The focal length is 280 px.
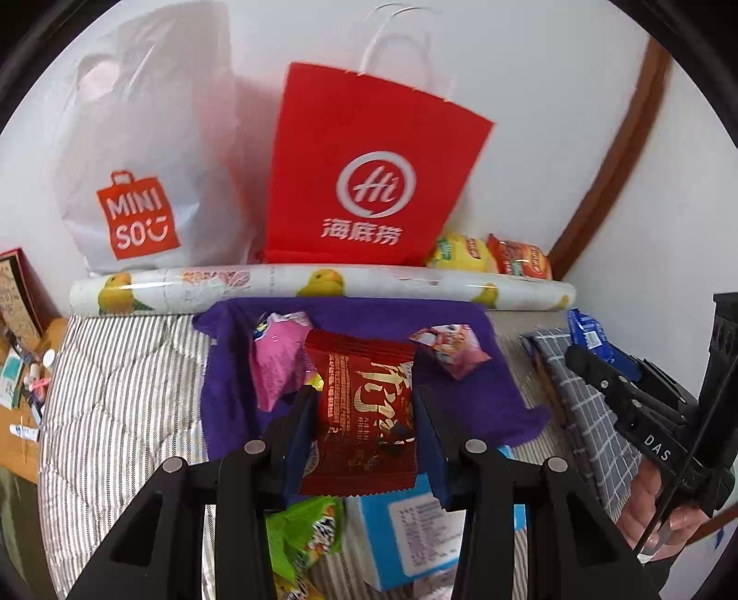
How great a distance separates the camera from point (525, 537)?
21.5cm

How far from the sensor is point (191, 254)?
0.846 ft

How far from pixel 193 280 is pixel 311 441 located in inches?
9.47

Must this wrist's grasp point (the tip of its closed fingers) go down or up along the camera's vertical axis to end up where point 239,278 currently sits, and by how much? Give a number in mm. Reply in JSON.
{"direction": "up", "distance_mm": 79}

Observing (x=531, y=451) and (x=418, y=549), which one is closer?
(x=418, y=549)

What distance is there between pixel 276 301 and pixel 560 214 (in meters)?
0.668

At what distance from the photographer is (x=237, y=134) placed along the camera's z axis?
9.10 inches

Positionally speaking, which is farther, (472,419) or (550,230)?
(550,230)

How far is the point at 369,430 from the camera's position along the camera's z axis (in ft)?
0.350

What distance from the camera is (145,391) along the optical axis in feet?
0.728

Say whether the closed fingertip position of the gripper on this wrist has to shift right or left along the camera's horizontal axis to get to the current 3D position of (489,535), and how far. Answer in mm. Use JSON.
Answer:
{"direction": "right", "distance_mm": 27}

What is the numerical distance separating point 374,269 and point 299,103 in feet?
0.671

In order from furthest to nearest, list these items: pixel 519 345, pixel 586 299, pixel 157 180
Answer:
pixel 586 299 → pixel 519 345 → pixel 157 180

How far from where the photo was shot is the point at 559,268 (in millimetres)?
626

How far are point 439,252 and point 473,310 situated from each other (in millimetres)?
111

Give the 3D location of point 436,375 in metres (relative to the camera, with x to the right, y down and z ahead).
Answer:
(0.087, 0.066, 0.333)

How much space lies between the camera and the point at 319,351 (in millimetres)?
124

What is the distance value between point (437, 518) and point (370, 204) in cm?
31.3

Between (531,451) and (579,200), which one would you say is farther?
(579,200)

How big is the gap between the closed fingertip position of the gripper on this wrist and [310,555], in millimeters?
135

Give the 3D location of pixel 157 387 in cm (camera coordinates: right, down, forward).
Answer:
(-21.3, 6.9, 23.0)

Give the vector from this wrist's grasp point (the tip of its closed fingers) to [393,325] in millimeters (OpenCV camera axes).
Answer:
(37, -29, 227)

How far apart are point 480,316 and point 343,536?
0.321 meters

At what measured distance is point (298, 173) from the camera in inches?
9.95

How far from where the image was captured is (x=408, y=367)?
0.418 feet

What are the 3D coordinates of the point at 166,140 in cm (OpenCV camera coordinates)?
(-16.4, -14.9, 15.5)

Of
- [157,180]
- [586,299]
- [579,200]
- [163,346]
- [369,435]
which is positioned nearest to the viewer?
[369,435]
